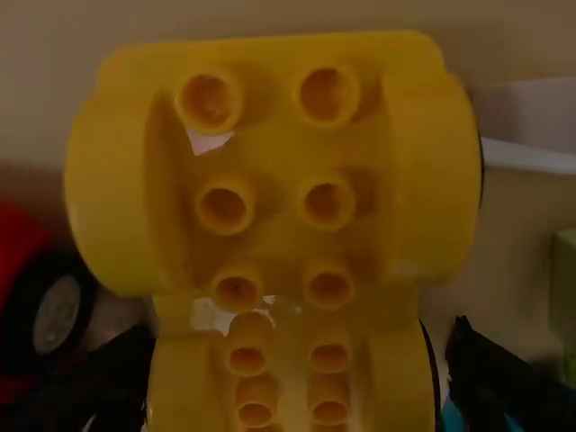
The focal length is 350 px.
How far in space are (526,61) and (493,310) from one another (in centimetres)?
6.2

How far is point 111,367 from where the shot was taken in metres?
0.076

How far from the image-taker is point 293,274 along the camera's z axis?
6.4cm

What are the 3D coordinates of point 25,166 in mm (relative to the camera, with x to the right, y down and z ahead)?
(-61, -12, 78)

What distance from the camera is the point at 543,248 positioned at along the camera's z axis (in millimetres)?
86

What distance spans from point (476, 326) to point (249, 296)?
68mm

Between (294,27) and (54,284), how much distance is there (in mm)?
74

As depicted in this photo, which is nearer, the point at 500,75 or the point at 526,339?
the point at 500,75

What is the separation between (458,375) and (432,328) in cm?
1.3

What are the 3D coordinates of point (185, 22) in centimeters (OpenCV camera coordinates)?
(-2.1, -3.7, 6.6)

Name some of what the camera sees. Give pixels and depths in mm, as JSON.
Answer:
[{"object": "black wheel", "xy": [57, 310], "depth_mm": 79}]

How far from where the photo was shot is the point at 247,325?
6.9 centimetres

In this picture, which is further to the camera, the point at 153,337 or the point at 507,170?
the point at 153,337

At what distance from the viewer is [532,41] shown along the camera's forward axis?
0.220ft

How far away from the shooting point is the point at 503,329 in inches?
3.80

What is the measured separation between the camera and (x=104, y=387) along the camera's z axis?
7.3 cm

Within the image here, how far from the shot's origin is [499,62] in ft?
0.225

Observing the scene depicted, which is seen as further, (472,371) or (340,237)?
(472,371)
